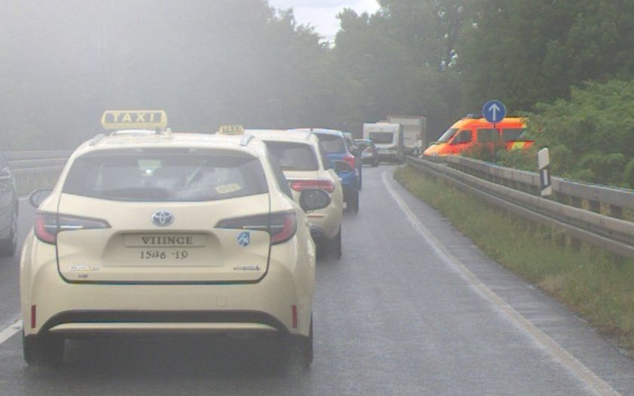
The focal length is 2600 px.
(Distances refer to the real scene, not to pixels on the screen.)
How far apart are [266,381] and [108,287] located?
1.15m

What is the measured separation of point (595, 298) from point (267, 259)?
7.75 metres

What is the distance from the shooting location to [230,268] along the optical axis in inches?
581

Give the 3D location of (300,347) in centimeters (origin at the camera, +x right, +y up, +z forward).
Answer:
(-10, -86, 1519)

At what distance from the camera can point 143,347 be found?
1493 cm

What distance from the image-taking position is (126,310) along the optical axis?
1473 centimetres

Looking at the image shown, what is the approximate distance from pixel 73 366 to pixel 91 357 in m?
0.52

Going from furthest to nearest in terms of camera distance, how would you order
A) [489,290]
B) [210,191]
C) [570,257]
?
[570,257] > [489,290] > [210,191]

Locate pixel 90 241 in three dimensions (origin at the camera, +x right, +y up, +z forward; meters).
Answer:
(-1.29, -0.25, 14.81)

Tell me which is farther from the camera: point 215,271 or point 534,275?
point 534,275

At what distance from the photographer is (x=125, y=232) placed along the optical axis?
14765 mm

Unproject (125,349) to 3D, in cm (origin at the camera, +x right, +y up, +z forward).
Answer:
(-110, -86, 1497)

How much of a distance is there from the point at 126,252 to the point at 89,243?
0.21 metres

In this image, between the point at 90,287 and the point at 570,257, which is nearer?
the point at 90,287

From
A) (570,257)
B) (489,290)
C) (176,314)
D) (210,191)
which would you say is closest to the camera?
(176,314)

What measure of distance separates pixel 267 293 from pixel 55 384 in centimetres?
134

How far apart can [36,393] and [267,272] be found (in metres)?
1.47

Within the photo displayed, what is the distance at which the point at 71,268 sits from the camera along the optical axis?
14778 millimetres

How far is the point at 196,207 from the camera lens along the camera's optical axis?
1483 centimetres

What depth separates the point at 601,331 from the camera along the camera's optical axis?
19.3m

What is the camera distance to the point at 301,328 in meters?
14.8

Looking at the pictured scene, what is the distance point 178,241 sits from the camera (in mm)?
14772

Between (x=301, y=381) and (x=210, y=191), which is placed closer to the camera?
(x=301, y=381)
